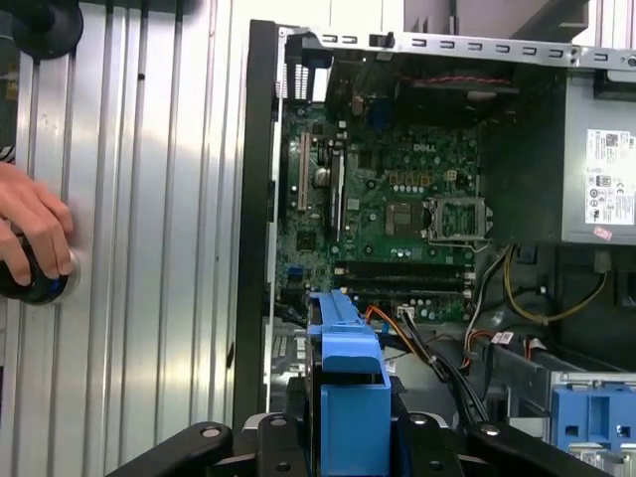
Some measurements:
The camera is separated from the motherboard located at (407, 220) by 454 millimetres.
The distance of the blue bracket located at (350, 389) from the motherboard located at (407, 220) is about 356 millimetres.
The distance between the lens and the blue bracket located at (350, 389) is 119 millimetres.
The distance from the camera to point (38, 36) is 447 millimetres.
